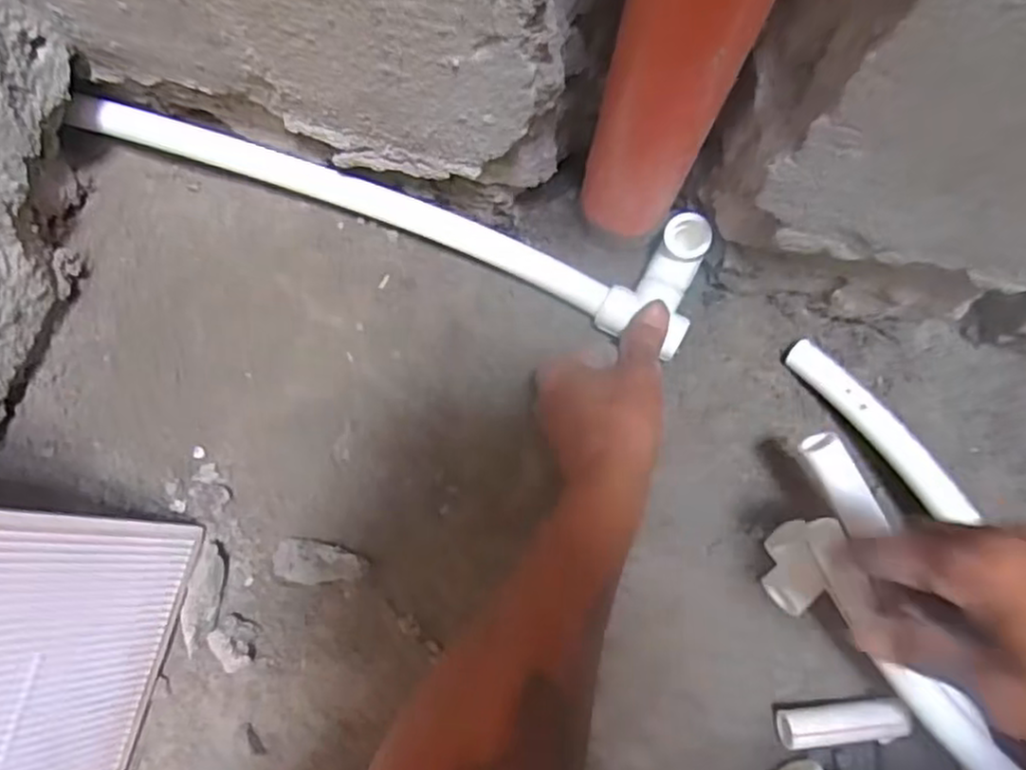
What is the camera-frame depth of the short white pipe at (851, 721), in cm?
42.1
